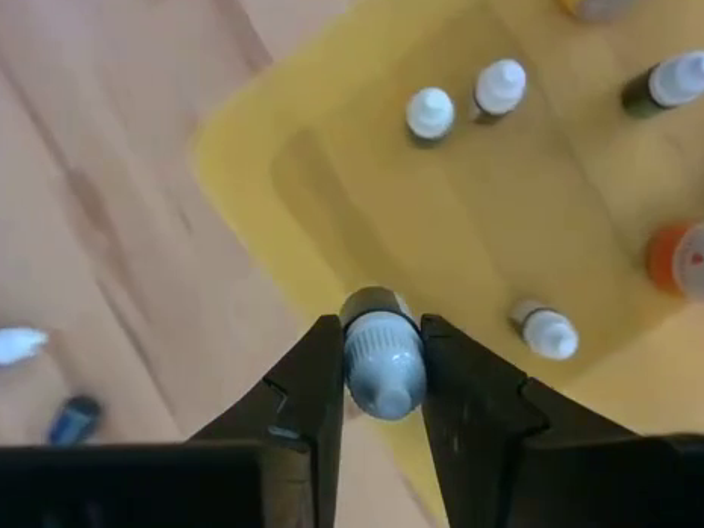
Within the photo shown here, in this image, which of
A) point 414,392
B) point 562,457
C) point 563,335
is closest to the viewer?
point 562,457

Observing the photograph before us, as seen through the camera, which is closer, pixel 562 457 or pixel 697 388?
pixel 562 457

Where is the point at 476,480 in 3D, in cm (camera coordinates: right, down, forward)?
(1.9, 3.4, 7.7)

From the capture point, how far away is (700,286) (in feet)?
0.620

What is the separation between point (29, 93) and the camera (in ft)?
0.790

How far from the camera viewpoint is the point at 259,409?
6.5 centimetres

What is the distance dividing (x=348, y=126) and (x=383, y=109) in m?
0.018

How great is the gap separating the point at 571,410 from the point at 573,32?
0.676ft

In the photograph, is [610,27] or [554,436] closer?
[554,436]

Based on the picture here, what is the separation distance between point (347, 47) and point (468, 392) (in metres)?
0.193

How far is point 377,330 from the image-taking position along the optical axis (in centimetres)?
9.6

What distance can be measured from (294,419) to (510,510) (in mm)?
32

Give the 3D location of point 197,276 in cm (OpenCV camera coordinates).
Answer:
(-7.6, 0.6, 24.2)

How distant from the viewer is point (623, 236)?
0.224m

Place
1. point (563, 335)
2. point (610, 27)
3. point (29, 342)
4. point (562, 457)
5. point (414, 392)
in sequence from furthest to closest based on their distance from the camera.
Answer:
point (29, 342) > point (610, 27) > point (563, 335) > point (414, 392) > point (562, 457)

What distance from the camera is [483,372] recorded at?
8.0 cm

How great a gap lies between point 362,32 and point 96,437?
0.243 metres

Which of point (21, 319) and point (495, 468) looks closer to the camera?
point (495, 468)

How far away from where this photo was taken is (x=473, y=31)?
22.2 centimetres

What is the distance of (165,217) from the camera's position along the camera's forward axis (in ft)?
0.789

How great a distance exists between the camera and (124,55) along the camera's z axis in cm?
23.6

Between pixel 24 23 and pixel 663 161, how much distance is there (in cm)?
31.2

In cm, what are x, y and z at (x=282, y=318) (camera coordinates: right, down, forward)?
(-3.4, 2.6, 24.0)
